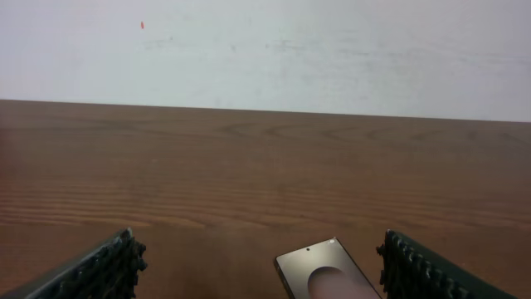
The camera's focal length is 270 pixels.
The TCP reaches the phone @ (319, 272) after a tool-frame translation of 5.2 centimeters right, 15.4 centimeters down and 11.4 centimeters forward.
